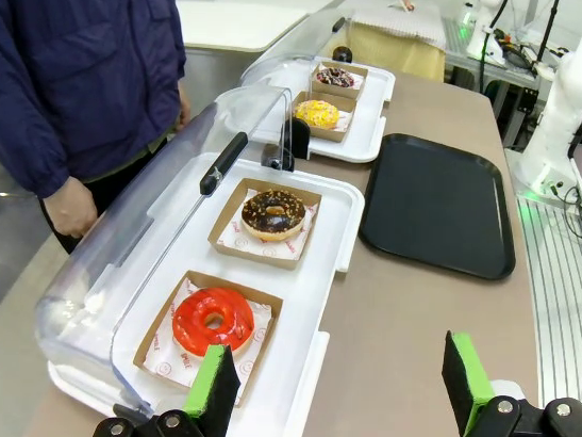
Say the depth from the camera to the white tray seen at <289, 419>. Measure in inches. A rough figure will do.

Close to 14 inches.

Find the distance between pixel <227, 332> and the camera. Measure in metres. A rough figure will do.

I'd estimate 0.41 metres.

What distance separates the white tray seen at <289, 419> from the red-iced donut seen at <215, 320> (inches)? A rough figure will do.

~6 inches

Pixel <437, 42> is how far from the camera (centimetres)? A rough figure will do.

Its depth is about 129 centimetres.

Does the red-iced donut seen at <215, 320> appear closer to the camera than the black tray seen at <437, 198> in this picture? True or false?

true

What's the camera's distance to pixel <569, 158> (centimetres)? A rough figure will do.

Around 86 centimetres.

